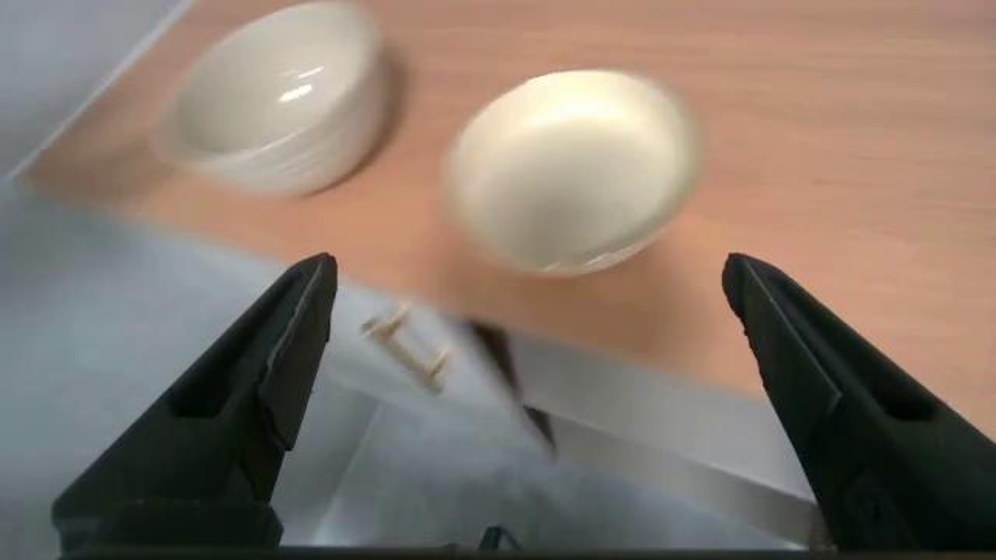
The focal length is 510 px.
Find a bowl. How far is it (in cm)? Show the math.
Position in the image: (571, 165)
Edge pixels: (445, 172), (697, 172)
Apparent span = 697 - 445 = 252 px
Actual span ≈ 14.6 cm
Distance = focal length · actual span / apparent span = 510 · 14.6 / 252 = 29.5 cm
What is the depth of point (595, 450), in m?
0.82
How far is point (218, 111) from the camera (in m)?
0.37
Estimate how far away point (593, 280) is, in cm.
26.6
